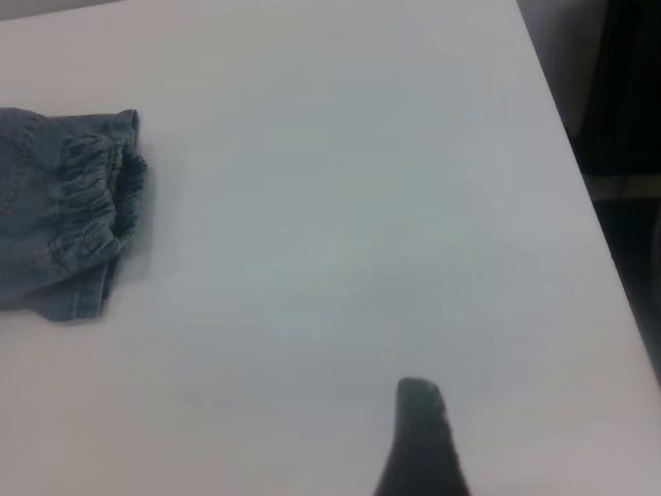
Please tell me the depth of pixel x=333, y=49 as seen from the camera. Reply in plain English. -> The depth is 21.6 inches.
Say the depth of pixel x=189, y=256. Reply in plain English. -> Estimated at 17.7 inches.
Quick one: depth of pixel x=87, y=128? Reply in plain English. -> 19.6 inches or so.
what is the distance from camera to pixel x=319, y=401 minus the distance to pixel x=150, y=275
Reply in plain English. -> My estimate is -2.7 inches.
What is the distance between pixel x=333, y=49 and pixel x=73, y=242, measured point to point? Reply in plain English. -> approx 10.8 inches
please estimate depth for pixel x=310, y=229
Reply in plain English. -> Roughly 17.6 inches.
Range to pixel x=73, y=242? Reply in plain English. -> Pixel x=73, y=242 sits about 16.5 inches away.
